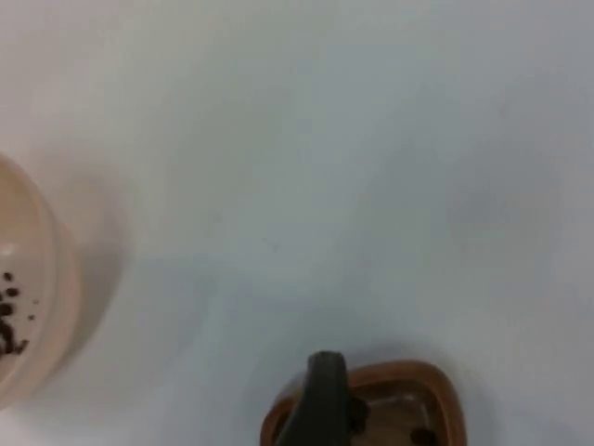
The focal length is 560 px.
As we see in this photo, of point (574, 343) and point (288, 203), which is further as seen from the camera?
point (288, 203)

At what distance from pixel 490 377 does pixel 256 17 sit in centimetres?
25.1

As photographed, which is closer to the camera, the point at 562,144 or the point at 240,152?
the point at 562,144

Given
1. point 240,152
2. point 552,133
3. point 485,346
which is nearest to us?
point 485,346

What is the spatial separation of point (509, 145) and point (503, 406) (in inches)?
5.28

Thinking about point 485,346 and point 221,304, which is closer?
point 485,346

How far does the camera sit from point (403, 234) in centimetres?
30.2

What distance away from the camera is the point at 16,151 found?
364mm

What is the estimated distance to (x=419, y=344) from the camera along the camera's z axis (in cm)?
28.5

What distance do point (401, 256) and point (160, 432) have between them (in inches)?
6.17

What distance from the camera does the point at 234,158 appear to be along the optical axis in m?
0.333

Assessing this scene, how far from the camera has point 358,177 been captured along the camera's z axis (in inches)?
12.40

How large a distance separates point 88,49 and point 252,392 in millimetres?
247

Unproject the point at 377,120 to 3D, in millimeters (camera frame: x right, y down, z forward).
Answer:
(46, -68, 322)

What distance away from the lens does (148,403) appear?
30.4 cm

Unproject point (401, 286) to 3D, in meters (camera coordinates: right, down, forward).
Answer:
(0.055, 0.025, 0.295)

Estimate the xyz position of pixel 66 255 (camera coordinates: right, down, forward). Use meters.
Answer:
(-0.112, 0.008, 0.278)

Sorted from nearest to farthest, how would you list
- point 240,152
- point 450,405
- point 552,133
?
point 450,405
point 552,133
point 240,152

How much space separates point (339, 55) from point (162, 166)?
0.124 m

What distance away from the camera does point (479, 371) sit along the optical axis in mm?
277

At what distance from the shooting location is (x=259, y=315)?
305mm

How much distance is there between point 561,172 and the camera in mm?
294

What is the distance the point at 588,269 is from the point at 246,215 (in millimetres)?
179
